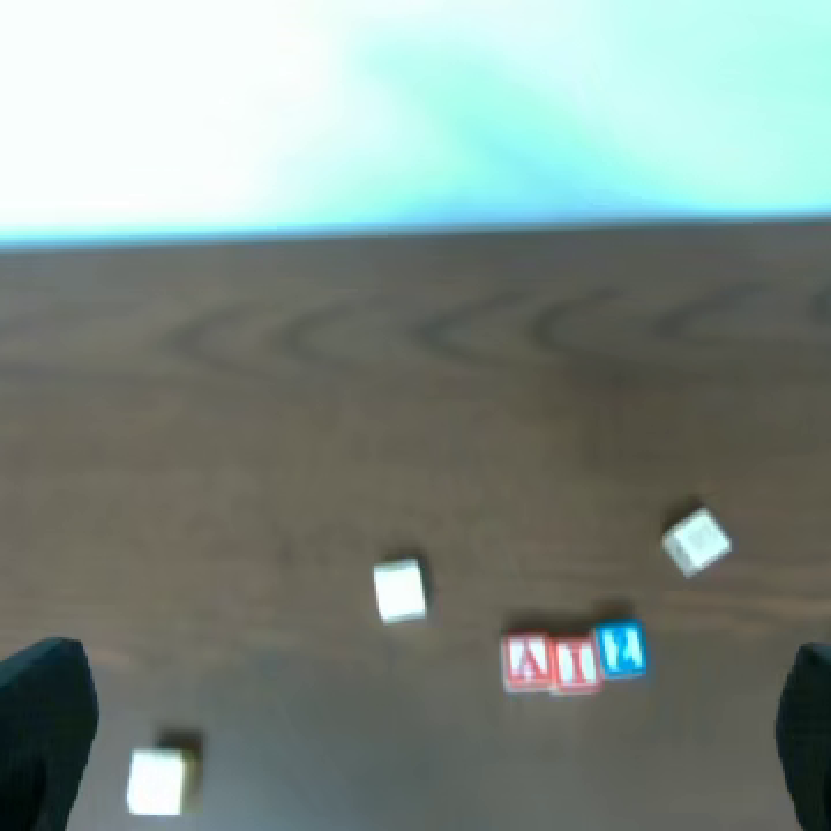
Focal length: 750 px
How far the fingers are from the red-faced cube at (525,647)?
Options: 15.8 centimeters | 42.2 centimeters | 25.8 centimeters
42.2 centimeters
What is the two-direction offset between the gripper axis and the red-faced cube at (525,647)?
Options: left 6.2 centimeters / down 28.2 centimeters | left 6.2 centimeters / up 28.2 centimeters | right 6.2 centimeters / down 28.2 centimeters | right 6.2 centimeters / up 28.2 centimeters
right 6.2 centimeters / down 28.2 centimeters
